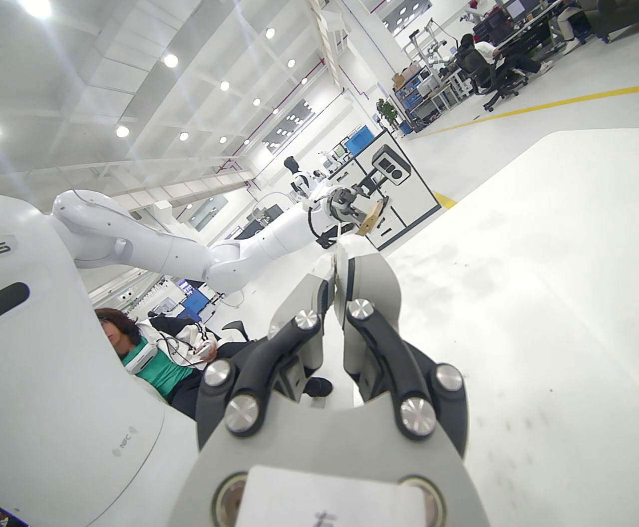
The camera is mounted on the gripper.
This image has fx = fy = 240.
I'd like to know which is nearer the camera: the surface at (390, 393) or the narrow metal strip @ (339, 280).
It looks like the surface at (390, 393) is nearer.
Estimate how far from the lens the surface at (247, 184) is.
5.58 m.
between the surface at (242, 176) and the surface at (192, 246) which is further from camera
The more distant is the surface at (242, 176).
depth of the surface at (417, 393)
Roughly 0.06 m from the viewpoint.
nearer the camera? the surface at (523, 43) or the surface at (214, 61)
Pretty sure it's the surface at (523, 43).
